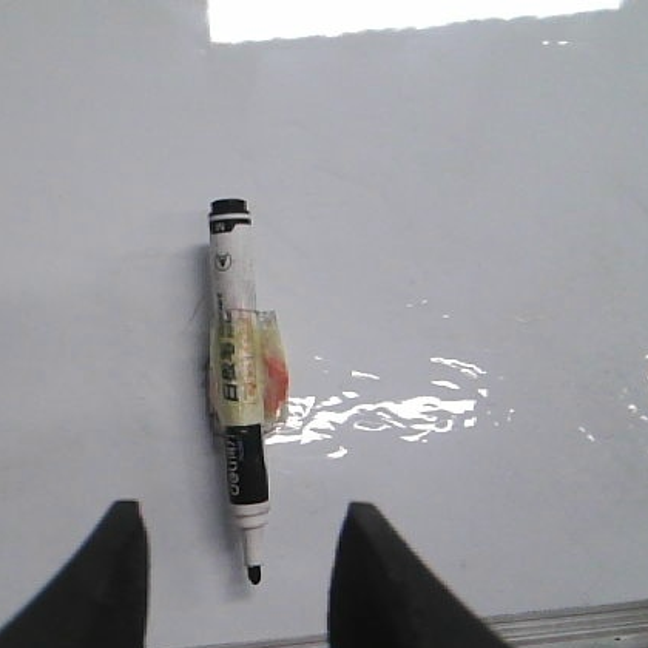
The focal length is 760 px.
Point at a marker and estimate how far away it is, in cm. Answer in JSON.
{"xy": [235, 363], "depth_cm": 26.3}
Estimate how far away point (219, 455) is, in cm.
28.8
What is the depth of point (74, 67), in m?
0.29
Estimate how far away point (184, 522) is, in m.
0.29
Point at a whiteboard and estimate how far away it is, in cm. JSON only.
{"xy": [492, 201], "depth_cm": 29.9}
